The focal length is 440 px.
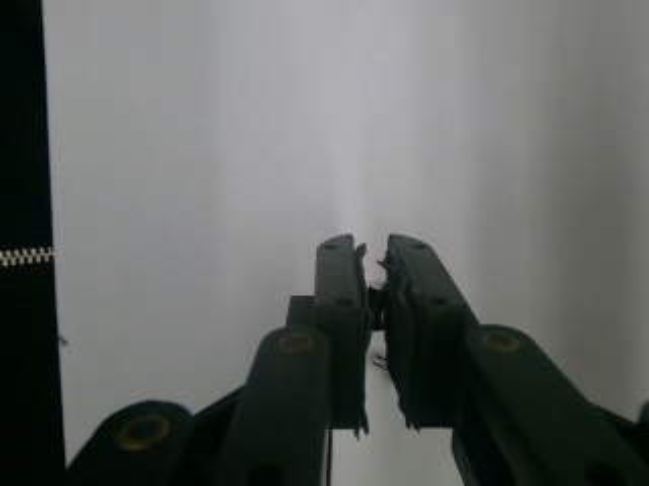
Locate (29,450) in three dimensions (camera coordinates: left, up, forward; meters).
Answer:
(0.102, -0.072, 0.153)

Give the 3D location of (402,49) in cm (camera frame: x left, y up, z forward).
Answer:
(-2.4, 5.9, 13.4)

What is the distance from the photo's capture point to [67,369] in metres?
0.15

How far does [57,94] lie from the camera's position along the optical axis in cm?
14.1

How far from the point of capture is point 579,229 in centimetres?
13.5

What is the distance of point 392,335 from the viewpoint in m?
0.10

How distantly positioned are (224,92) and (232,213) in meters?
0.04

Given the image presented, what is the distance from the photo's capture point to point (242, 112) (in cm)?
13.8

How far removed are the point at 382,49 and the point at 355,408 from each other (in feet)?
0.34

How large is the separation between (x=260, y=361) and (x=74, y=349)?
0.11 m

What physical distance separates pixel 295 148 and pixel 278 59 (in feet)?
0.09

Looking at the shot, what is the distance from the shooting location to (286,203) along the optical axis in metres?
0.14

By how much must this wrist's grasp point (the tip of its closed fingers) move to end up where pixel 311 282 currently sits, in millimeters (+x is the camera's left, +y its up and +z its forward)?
(15, -4, 28)

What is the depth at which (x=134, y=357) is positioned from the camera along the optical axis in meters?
0.15

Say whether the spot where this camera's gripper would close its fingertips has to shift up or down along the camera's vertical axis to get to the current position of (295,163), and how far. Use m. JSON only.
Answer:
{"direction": "up", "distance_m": 0.034}

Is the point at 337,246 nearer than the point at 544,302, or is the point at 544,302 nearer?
the point at 337,246

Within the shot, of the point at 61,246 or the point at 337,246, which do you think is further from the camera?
the point at 61,246

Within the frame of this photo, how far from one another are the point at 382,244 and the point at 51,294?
0.366 ft

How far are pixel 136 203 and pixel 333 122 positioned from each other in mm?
68

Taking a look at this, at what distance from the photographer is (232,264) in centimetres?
14.2

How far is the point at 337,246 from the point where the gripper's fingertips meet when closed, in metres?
0.01

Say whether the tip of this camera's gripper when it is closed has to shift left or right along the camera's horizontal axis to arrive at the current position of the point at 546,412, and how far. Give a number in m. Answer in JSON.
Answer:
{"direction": "right", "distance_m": 0.018}

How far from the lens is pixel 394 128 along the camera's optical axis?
136mm

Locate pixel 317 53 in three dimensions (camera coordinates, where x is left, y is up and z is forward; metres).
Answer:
(0.002, 0.058, 0.135)
